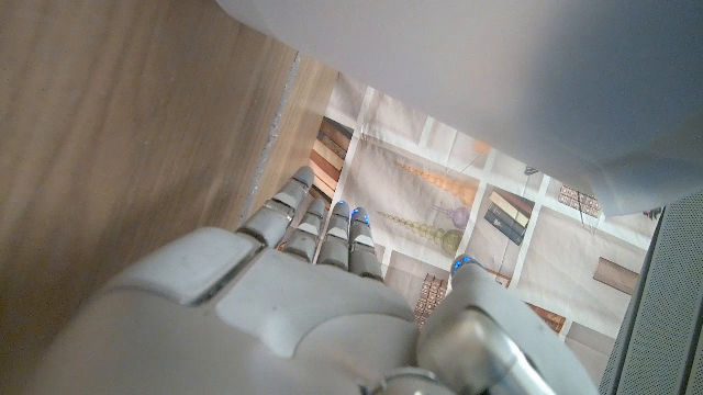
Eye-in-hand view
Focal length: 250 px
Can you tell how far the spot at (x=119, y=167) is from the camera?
around 4.7 inches

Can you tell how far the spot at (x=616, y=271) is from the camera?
around 23.0 inches

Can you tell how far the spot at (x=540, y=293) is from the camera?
around 22.8 inches

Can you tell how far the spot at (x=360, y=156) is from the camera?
around 22.2 inches

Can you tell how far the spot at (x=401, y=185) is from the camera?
around 22.3 inches

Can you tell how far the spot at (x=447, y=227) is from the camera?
around 22.5 inches

